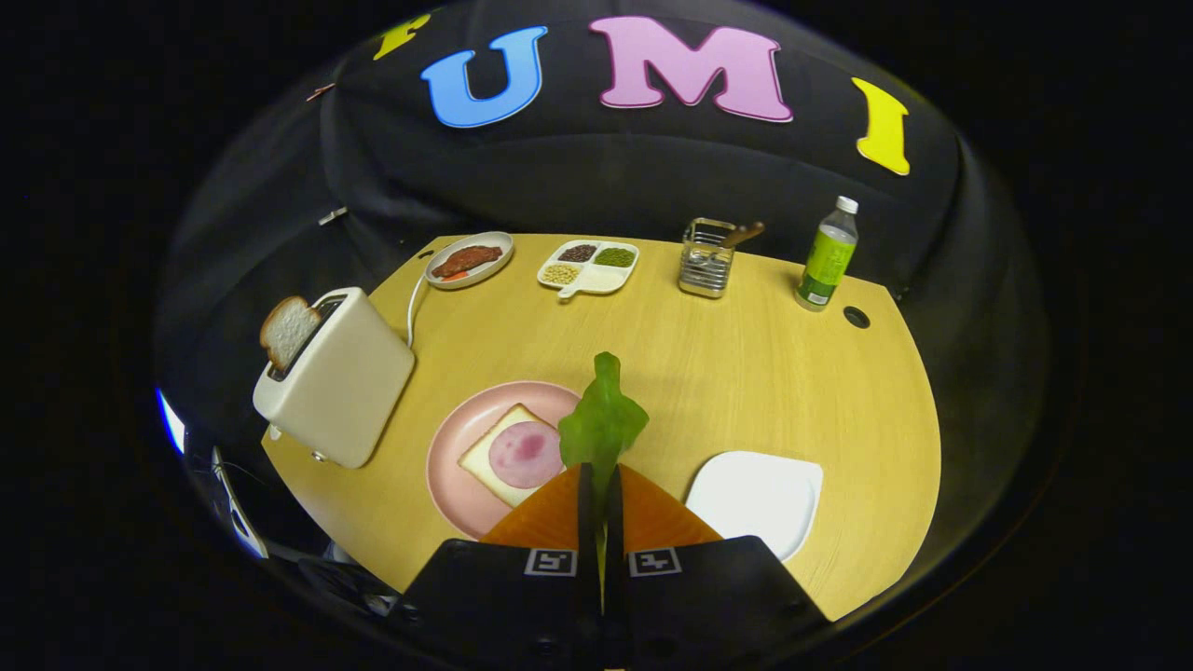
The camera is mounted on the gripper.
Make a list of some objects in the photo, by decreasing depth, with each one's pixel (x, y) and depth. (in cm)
- cooked meat: [466, 258]; 56.9 cm
- white divided dish: [593, 278]; 48.5 cm
- metal wire basket: [705, 265]; 41.4 cm
- green plastic bottle: [833, 246]; 31.2 cm
- pink ham slice: [525, 455]; 26.5 cm
- bread slice: [475, 460]; 26.0 cm
- pink plate: [459, 496]; 23.7 cm
- white divided dish: [773, 499]; 22.5 cm

